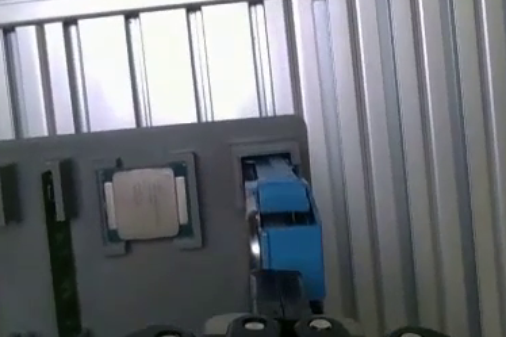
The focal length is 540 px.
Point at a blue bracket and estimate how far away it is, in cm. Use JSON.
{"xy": [280, 203], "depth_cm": 18.5}
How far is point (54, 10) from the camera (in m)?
0.325
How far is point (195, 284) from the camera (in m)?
0.326
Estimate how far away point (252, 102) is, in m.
0.329
